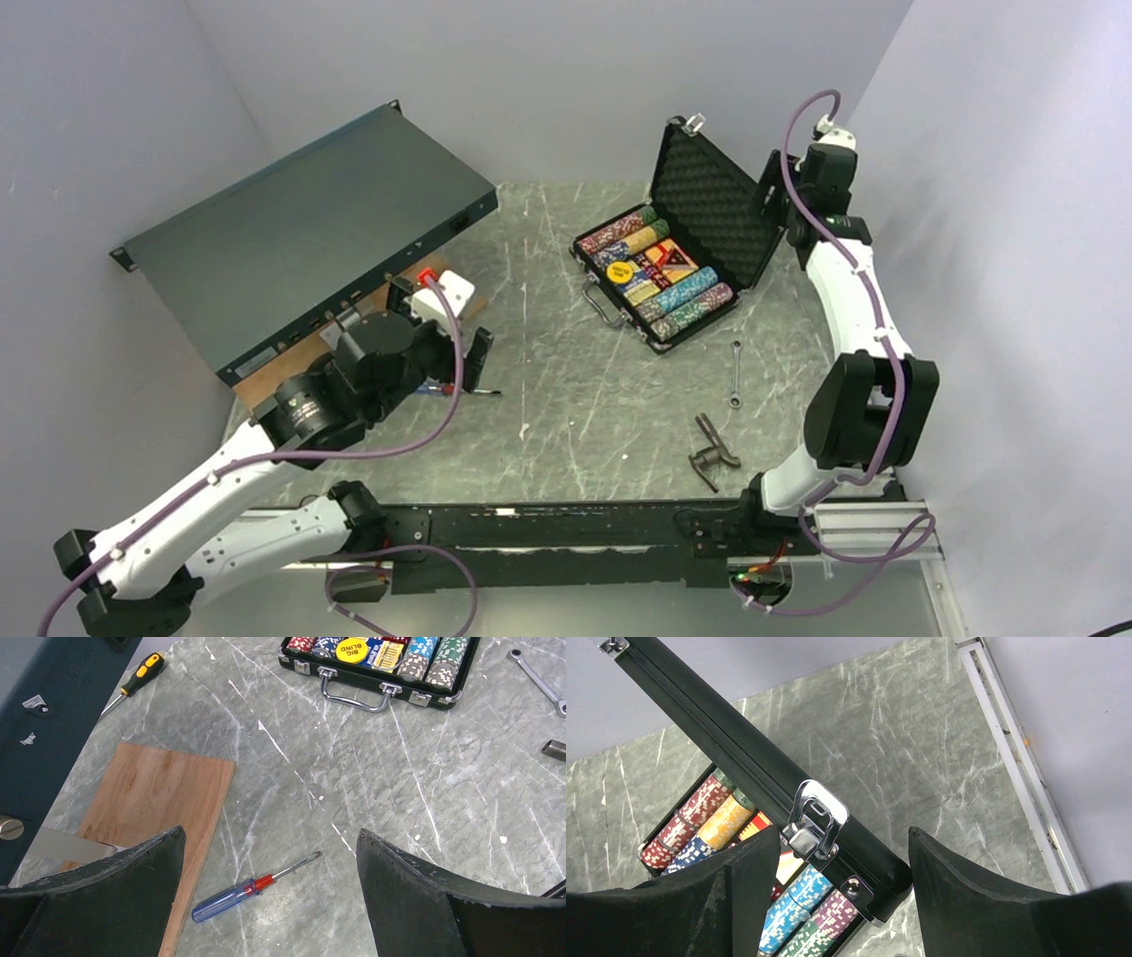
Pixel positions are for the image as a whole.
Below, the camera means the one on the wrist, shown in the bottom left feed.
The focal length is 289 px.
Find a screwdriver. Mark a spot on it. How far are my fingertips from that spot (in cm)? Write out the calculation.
Where the fingertips would meet: pixel (270, 832), depth ≈ 14.9 cm
Screwdriver: pixel (251, 888), depth ≈ 38.3 cm
Forward = object depth - fingertip depth = 38.3 - 14.9 = 23.4 cm
Right of the fingertips ≈ -3.6 cm
Down from the fingertips ≈ 10.3 cm
Distance = √(forward² + right² + down²) = √(23.4² + (-3.6)² + 10.3²) = 25.8 cm
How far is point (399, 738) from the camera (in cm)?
44.3
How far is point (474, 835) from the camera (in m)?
0.38
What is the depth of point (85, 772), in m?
0.51
